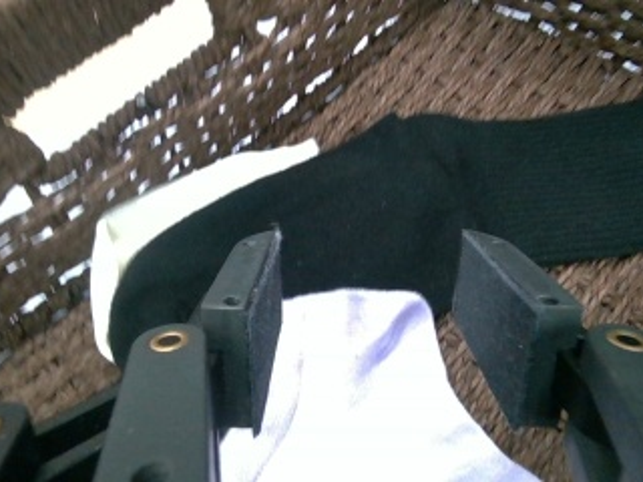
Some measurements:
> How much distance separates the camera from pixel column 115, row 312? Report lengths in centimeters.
~16.3 cm.
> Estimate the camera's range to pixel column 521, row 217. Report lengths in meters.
~0.180 m.
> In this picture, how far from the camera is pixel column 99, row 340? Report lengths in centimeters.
~16.1 cm.
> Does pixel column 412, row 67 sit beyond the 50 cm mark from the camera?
No.
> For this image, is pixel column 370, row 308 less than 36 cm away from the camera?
Yes.
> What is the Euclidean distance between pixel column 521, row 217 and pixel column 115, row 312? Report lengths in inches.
~6.5 in.
